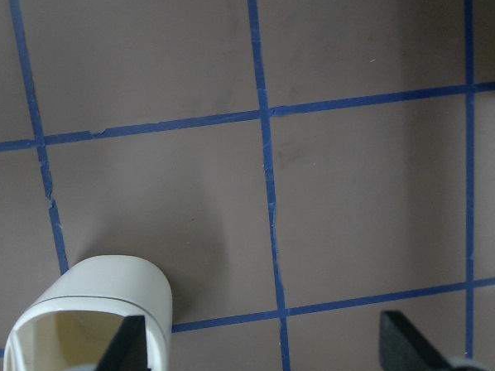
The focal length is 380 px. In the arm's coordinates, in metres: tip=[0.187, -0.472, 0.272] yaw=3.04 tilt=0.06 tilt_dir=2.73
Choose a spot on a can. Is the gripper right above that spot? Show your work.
Can: at (102, 294)
Spot straight below the gripper: (229, 206)
Error right in the picture: about -0.110 m
Error up in the picture: about -0.047 m
Picture right, in the arm's axes = (cos(yaw), sin(yaw)) = (cos(3.04), sin(3.04)) = (-0.995, 0.101)
Picture up, in the arm's axes = (-sin(yaw), cos(yaw)) = (-0.101, -0.995)
Move = error right * picture right + error up * picture up = -0.110 * (-0.995, 0.101) + (-0.047) * (-0.101, -0.995) = (0.114, 0.036) m
Goal = tip + move = (0.187, -0.472) + (0.114, 0.036) = (0.301, -0.436) m
Distance to move = sqrt(0.114^2 + 0.036^2) = 0.120 m
Lined up (within 0.02 m)? 0.120 >= 0.02, so no
